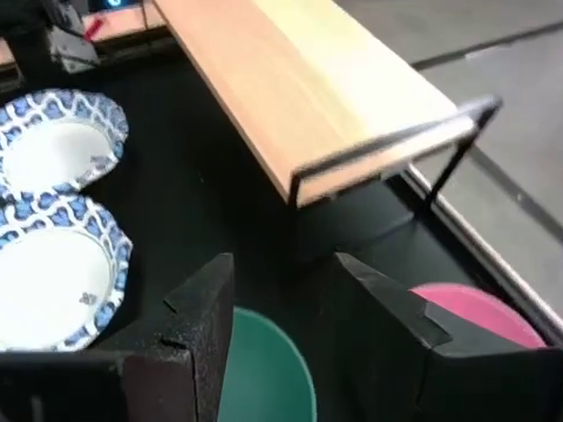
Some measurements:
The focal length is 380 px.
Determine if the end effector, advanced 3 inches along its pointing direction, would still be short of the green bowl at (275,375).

Yes.

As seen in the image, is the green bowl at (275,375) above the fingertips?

No.

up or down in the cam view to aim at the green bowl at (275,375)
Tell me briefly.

Down.

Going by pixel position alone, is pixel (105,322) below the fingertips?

Yes.

